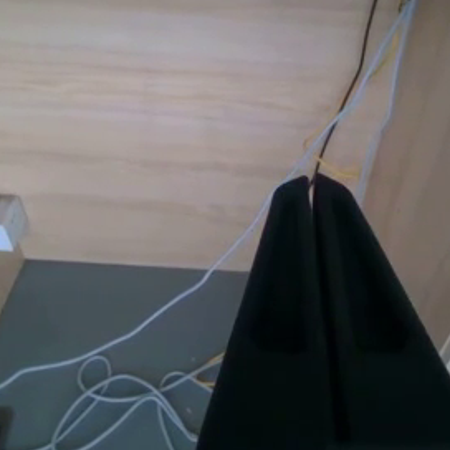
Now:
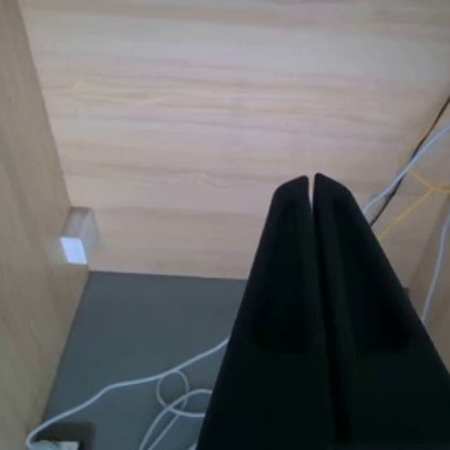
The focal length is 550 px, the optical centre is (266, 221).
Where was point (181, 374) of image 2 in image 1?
[104, 360]
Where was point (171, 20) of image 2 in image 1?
[69, 6]
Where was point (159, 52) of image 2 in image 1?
[62, 38]
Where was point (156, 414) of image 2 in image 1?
[75, 399]
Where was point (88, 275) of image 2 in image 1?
[23, 263]
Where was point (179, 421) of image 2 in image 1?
[98, 405]
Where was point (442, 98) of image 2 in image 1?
[348, 84]
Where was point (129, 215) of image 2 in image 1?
[57, 203]
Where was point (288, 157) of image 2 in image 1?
[206, 145]
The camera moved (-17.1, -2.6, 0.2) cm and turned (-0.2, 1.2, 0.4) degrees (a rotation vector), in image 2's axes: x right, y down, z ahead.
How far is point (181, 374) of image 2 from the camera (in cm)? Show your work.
Same point in image 1: (104, 360)
Lens distortion: small
Corrected for the turn = (104, 360) rotated by (0.2, -1.2, -0.4) degrees = (93, 360)
Shift in x = 93 − 181 = -88 px
Pixels from centre = 93 − 266 = -173 px
Depth = (focal length × move right − pixels from centre × move ahead) / shift = (550 × (-17.1) − (-173) × 0.2) / (-88) = (-9405 − (-34.6)) / (-88) = -9370.4 / (-88) = 106.5 cm
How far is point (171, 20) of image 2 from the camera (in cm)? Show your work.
Same point in image 1: (69, 6)
Lens distortion: small
Corrected for the turn = (69, 6) rotated by (0.2, -1.2, -0.4) degrees = (54, 4)
Shift in x = 54 − 171 = -117 px
Pixels from centre = 54 − 266 = -212 px
Depth = (focal length × move right − pixels from centre × move ahead) / shift = (550 × (-17.1) − (-212) × 0.2) / (-117) = (-9405 − (-42.4)) / (-117) = -9362.6 / (-117) = 80.0 cm
